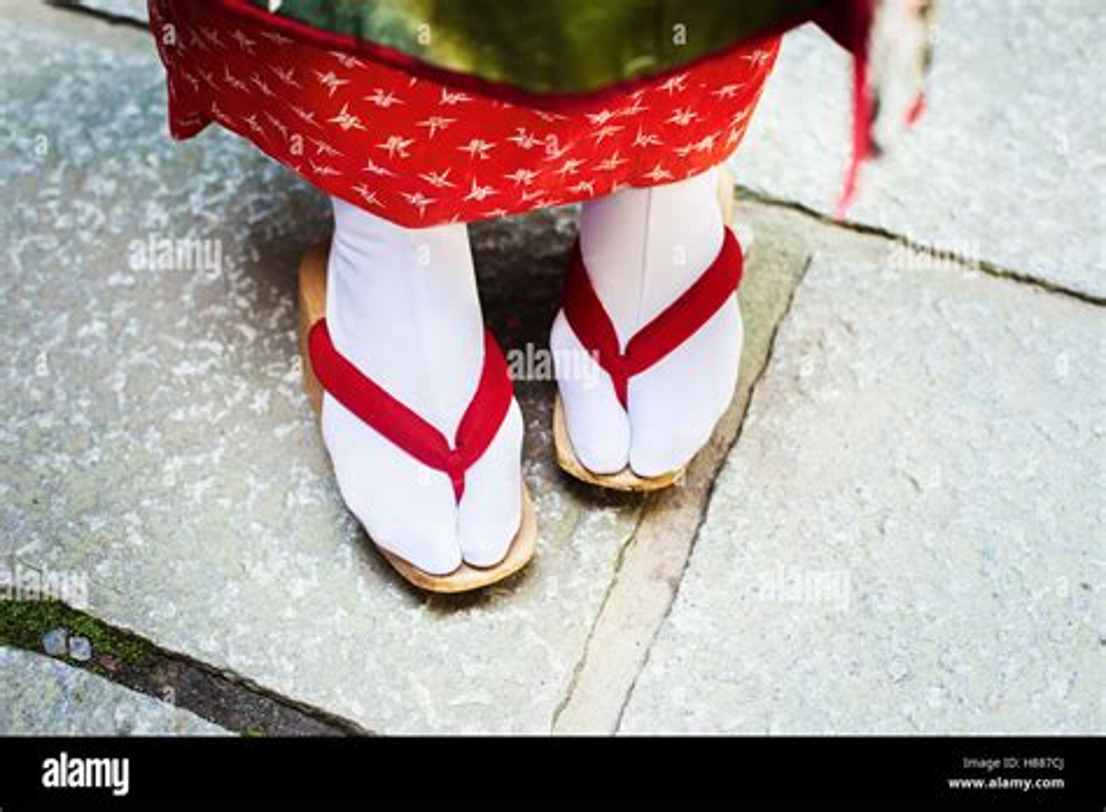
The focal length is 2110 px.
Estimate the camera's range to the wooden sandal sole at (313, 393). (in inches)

43.9

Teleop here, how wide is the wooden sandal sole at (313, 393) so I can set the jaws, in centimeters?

8.4

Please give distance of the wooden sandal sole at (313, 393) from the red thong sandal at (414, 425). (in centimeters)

9.8

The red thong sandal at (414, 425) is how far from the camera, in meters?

1.037

